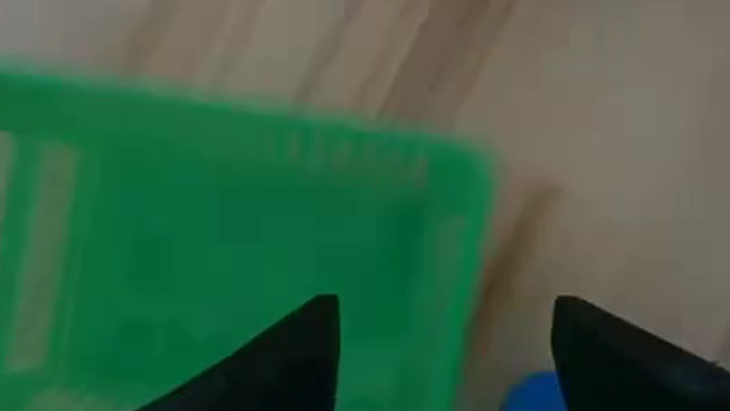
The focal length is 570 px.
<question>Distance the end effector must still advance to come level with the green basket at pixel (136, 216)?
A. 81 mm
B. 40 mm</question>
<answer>A</answer>
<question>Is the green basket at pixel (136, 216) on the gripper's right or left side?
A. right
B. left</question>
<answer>B</answer>
